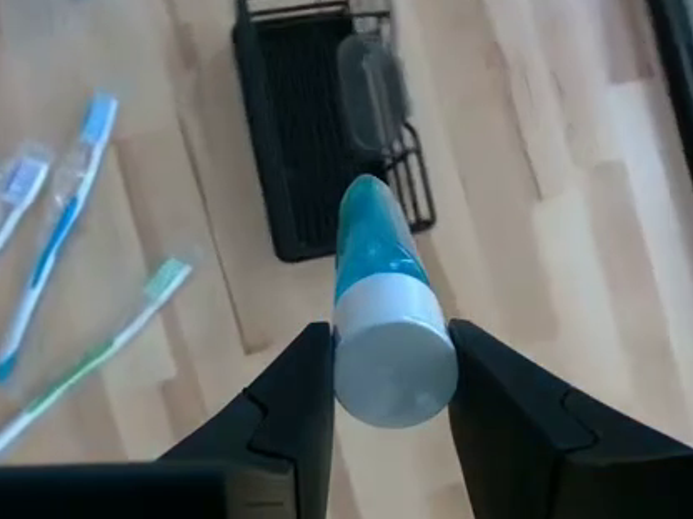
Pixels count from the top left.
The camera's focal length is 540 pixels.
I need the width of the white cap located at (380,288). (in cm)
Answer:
My estimate is 2.0 cm.
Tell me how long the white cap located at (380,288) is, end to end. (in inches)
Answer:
Roughly 1.1 in.
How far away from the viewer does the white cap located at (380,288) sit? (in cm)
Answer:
Roughly 10.1 cm.
